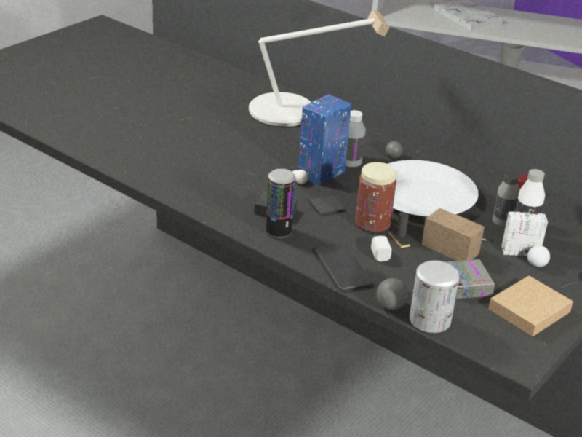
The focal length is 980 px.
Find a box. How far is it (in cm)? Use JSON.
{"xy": [523, 232], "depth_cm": 193.4}
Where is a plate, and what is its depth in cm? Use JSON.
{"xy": [431, 188], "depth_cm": 215.9}
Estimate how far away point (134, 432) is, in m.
2.686
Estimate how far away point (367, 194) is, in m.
1.956
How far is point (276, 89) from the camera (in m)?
2.394
